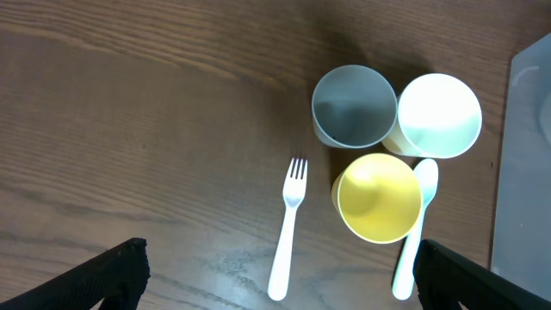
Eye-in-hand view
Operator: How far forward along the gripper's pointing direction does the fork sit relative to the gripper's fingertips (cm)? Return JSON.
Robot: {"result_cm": 21}
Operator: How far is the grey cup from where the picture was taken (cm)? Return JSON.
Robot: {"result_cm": 32}
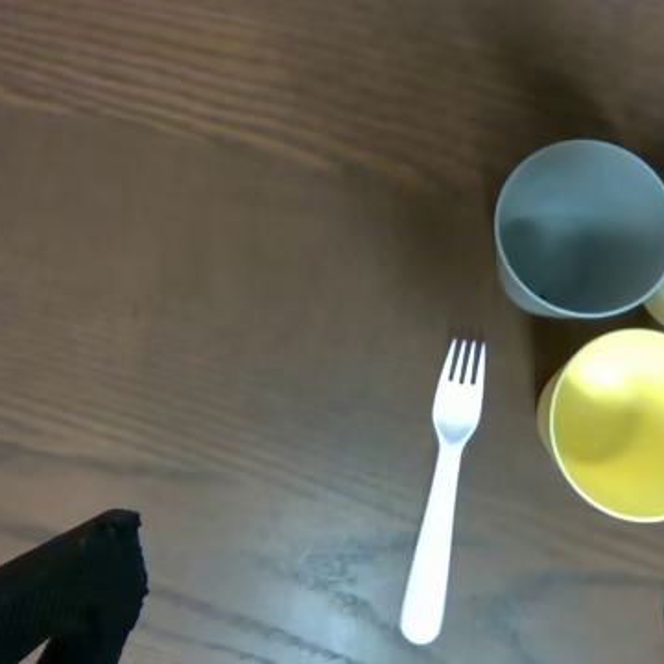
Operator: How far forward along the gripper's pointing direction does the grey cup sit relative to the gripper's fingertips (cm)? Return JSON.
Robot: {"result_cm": 24}
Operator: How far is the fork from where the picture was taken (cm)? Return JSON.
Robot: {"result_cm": 33}
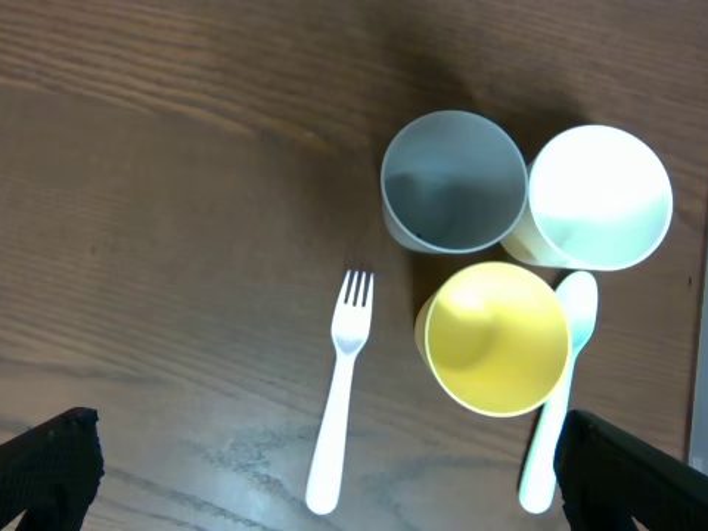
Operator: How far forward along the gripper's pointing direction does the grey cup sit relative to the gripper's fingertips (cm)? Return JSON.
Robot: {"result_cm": 24}
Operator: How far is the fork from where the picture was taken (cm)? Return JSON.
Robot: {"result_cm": 32}
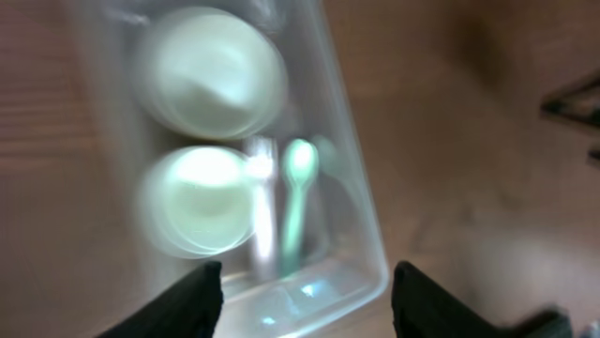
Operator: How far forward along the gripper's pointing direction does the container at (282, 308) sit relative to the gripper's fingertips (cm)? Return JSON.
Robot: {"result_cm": 18}
